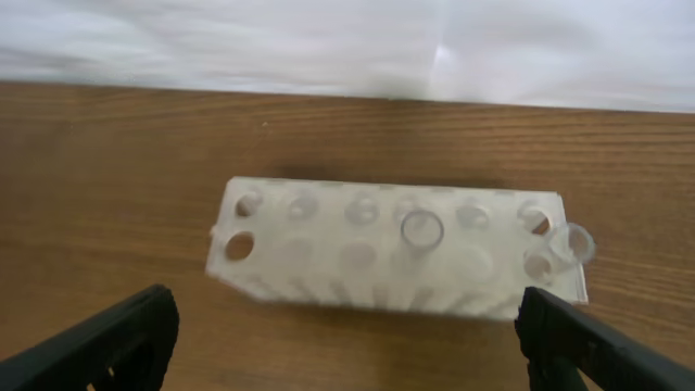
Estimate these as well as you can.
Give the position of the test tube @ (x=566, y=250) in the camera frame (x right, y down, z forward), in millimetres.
(106, 25, 170)
